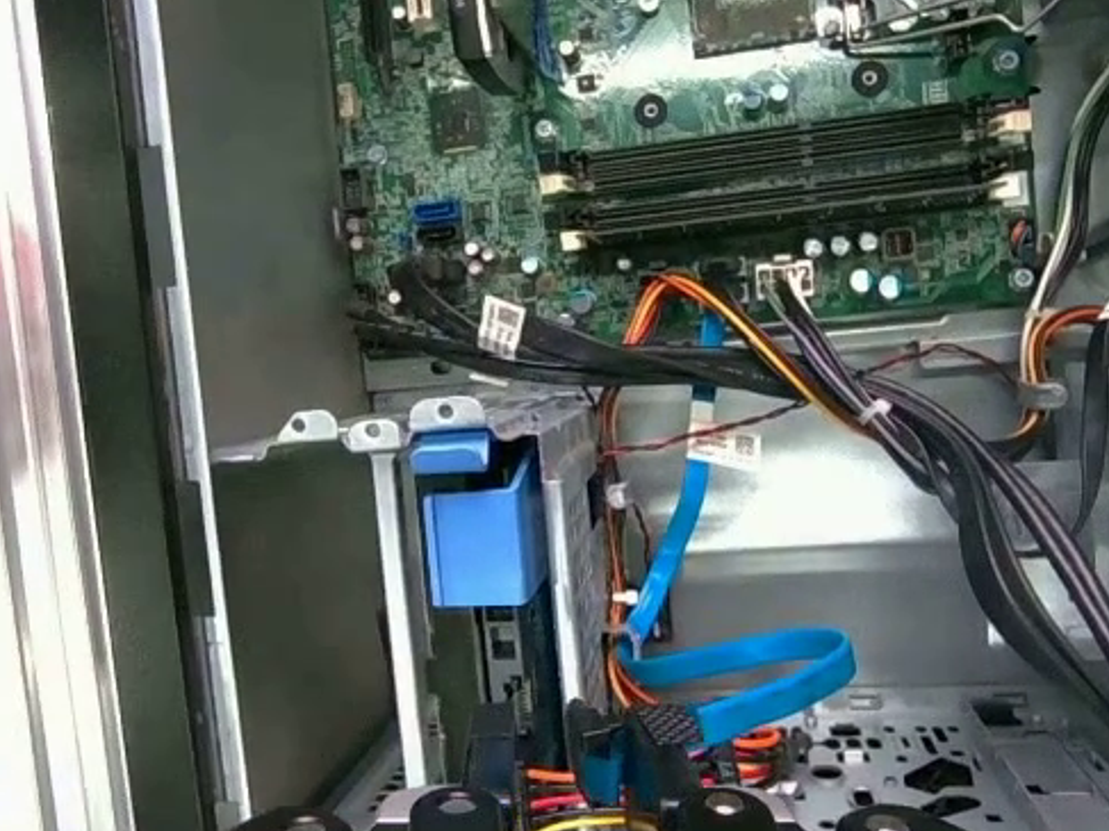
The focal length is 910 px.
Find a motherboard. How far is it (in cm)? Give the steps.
Location: (736, 62)
Edge pixels: (335, 88), (1032, 88)
Span in the image = 1032 − 335 = 697 px
Actual span ≈ 24.6 cm
Depth = focal length × actual span ÷ span in the image = 910 × 24.6 ÷ 697 = 32.1 cm
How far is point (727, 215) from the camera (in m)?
0.311
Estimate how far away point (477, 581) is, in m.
0.205
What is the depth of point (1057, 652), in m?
0.209
